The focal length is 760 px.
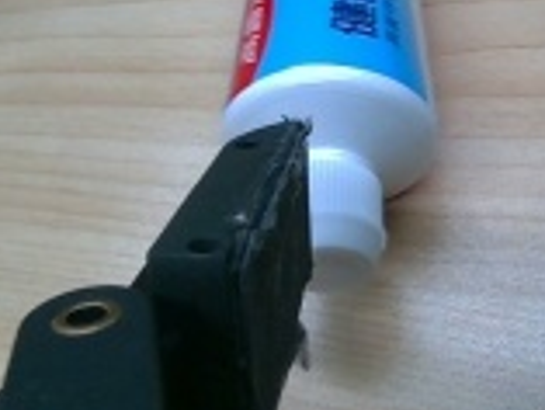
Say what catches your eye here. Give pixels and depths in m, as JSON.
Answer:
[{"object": "tube", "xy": [334, 1], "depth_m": 0.124}]

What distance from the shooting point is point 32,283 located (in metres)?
0.158

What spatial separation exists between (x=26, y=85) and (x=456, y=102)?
100 millimetres

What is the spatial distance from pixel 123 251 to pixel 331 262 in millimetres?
53

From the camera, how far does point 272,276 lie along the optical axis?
0.082 m

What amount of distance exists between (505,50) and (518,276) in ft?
0.181

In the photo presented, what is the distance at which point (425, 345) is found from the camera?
0.131 metres

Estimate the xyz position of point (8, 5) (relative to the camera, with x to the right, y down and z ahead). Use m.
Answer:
(-0.066, -0.051, 0.207)

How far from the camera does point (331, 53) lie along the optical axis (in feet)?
0.390

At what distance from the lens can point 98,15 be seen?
0.645 feet

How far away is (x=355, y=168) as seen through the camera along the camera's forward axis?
12.0cm

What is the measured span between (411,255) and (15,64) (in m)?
0.110

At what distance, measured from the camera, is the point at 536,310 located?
5.05 inches

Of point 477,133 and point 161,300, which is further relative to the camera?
point 477,133

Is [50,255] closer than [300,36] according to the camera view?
No

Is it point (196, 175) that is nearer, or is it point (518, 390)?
point (518, 390)

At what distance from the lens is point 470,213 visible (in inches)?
5.58

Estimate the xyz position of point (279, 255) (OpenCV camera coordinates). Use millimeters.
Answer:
(1, 5, 84)
